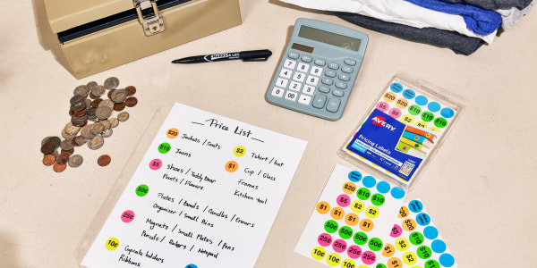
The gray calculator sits 105.5cm from the camera.
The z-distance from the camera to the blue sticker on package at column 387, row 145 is 100.5cm.
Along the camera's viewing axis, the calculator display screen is 107.0cm out.
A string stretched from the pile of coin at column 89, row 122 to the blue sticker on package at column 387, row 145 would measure 45.1cm.
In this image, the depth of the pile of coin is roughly 105.7cm.
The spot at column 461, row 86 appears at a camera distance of 105.9cm.
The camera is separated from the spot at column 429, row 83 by 106.3cm.
